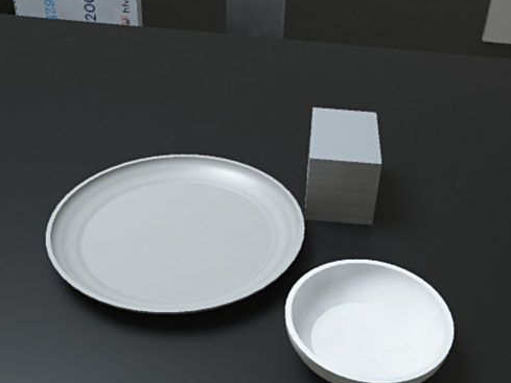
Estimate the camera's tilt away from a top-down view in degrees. Roughly 55°.
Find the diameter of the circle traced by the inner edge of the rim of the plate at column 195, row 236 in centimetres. Roughly 15 cm.
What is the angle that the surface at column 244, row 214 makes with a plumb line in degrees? Roughly 90°.
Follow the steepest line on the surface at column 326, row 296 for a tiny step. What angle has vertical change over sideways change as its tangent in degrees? Roughly 44°.
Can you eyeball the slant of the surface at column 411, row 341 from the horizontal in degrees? Roughly 1°.
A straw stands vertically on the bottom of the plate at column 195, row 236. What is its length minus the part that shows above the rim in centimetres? Roughly 1 cm.
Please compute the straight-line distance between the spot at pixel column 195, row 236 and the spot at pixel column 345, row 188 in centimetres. Roughly 10 cm.
